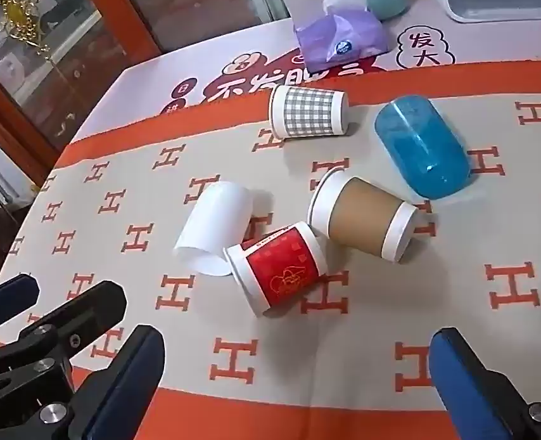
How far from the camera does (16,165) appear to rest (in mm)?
1342

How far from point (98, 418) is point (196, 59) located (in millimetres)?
850

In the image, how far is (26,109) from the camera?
1282mm

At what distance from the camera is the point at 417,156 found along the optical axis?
0.365m

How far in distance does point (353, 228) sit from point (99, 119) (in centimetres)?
71.8

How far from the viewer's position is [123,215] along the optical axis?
0.562 m

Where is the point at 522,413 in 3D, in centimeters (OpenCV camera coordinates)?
(5.8, 4.5, 6.8)

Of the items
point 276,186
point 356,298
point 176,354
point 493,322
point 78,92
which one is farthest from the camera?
point 78,92

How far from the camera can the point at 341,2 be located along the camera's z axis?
54.5cm

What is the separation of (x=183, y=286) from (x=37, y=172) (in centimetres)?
132.7

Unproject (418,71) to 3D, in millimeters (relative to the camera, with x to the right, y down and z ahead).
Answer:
(216, -222, 519)

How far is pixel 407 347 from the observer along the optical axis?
0.306 meters

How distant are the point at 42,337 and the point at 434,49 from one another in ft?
2.074

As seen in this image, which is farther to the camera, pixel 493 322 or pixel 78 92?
pixel 78 92

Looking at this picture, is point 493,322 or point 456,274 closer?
point 493,322

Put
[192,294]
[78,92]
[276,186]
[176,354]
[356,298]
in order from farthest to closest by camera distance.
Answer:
[78,92]
[276,186]
[192,294]
[176,354]
[356,298]

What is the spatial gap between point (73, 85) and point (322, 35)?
155.1cm

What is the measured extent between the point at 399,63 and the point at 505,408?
0.576m

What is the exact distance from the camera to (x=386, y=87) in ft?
1.703

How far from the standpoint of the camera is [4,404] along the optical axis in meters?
0.085

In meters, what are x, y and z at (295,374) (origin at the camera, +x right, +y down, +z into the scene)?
(0.021, 0.138, 0.330)

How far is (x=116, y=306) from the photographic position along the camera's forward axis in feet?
0.525

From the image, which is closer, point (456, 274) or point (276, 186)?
point (456, 274)
